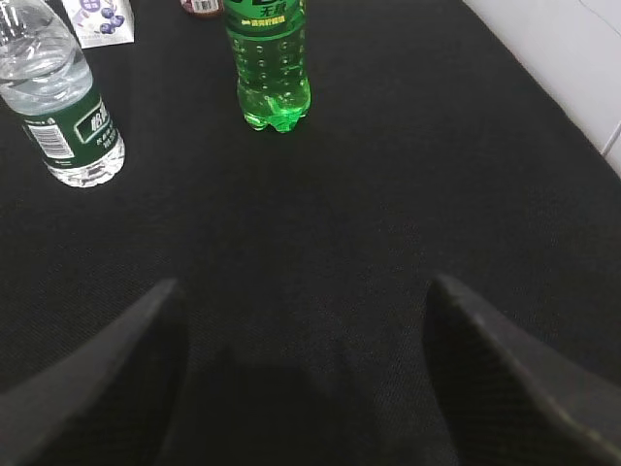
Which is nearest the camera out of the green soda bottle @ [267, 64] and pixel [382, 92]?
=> green soda bottle @ [267, 64]
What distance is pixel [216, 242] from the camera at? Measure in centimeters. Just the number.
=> 33.0
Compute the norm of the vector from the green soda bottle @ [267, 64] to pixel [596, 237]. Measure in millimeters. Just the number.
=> 252
